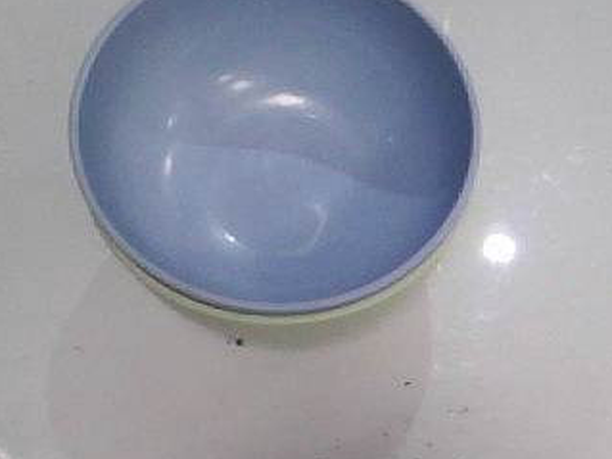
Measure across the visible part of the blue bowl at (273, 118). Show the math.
Actual size ≈ 13.4 cm
Opposite edges: (71, 135), (474, 135)
Size in the image = 474 - 71 = 403 px
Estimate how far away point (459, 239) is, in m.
0.383
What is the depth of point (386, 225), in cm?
35.0
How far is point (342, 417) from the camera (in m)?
0.345
